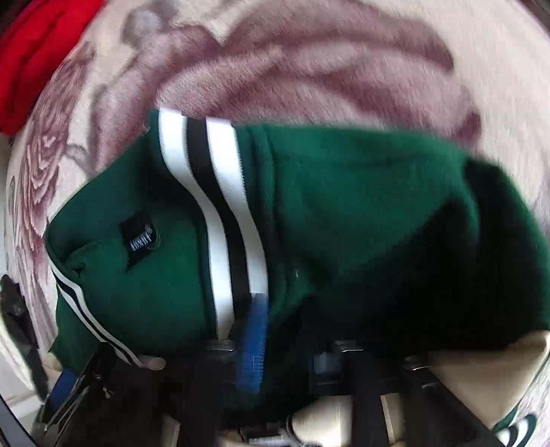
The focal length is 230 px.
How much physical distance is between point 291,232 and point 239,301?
0.129ft

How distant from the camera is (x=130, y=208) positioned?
10.7cm

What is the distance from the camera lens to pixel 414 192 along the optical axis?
0.09m

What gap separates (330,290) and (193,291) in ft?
0.21

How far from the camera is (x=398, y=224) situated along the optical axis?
0.09m

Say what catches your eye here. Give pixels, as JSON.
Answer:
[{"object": "red cloth", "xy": [29, 62]}]

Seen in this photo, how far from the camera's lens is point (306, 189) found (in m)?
0.09

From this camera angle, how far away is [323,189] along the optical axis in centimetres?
9.1

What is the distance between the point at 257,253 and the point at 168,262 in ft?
0.15

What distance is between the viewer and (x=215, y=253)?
102mm

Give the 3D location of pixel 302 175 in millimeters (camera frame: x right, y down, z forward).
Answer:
(11, -20, 93)

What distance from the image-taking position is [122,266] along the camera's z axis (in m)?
0.11

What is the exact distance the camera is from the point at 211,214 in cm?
10.1

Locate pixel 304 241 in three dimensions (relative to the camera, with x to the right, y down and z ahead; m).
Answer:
(0.012, 0.008, 0.097)

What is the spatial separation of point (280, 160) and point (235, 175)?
2.0cm
